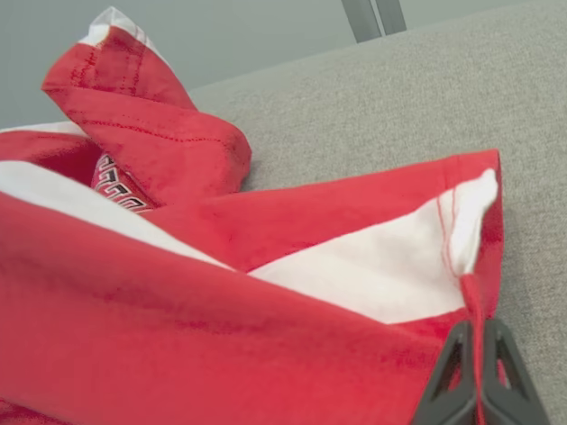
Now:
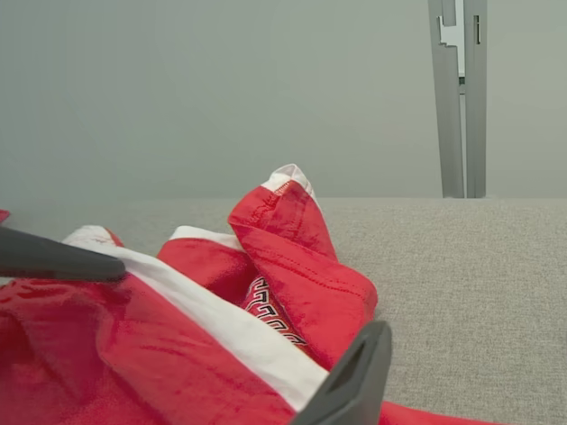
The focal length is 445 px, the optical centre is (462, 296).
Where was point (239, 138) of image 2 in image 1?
hidden
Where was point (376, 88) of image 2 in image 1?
out of view
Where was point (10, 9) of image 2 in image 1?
out of view
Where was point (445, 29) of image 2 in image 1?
out of view
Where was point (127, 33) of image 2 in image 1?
out of view
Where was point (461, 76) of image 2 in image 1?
out of view
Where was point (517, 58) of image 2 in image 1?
out of view
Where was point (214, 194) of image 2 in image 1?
hidden
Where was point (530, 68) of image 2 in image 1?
out of view
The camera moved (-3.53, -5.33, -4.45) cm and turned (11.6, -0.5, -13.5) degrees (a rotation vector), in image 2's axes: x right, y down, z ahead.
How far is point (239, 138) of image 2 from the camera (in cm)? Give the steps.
Same point in image 1: hidden, so can't triangulate
Depth by eye ≈ 71.9 cm
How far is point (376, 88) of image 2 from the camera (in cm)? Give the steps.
Same point in image 1: out of view, so can't triangulate
Depth by eye ≈ 66.1 cm
